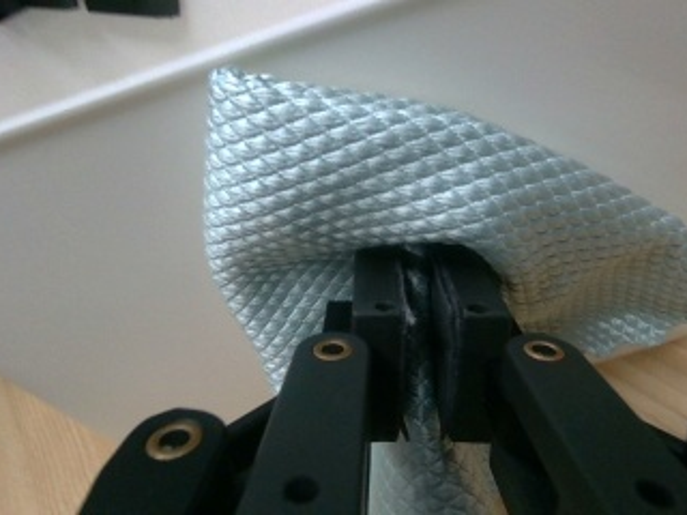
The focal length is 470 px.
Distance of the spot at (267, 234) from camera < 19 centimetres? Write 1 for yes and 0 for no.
1
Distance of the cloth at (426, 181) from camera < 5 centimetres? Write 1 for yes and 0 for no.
0
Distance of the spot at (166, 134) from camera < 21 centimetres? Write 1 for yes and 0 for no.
1
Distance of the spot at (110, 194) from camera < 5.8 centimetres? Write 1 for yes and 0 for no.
0
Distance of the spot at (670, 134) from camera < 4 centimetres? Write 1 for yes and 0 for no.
0
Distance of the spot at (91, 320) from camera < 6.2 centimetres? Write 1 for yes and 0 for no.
0
